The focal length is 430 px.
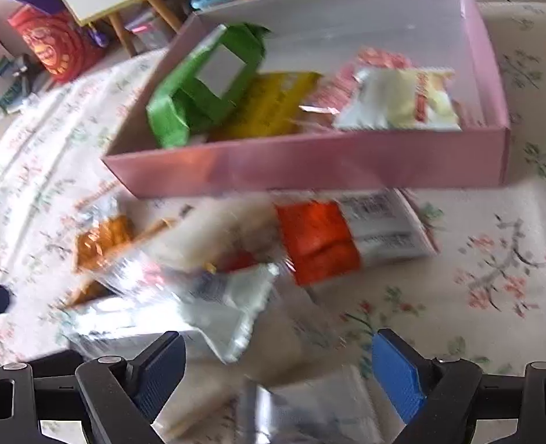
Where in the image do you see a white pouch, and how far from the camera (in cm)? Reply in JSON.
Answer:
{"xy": [401, 107], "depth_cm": 21.0}

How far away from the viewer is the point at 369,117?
206 mm

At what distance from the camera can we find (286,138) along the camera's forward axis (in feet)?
0.738

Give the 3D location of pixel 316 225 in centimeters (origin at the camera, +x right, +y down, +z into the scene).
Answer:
(2.2, 0.2, 21.4)

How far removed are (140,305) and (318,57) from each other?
0.821 ft

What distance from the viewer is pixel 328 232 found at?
210 millimetres

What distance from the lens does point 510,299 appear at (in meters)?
0.179

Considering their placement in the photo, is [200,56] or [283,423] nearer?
[283,423]

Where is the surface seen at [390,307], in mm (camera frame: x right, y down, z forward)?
(56, 41, 199)

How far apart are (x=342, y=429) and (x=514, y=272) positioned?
110 mm

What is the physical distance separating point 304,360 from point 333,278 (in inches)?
1.81

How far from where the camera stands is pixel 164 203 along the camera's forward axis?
0.296 metres

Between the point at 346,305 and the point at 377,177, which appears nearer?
the point at 346,305

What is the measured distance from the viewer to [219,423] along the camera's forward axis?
0.192m

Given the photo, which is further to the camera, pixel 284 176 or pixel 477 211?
pixel 284 176

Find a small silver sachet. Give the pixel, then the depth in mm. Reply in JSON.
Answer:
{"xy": [308, 415], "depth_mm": 166}

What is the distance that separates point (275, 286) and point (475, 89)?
0.195 metres

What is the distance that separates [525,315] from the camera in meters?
0.171

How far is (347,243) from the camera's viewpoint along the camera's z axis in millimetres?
207
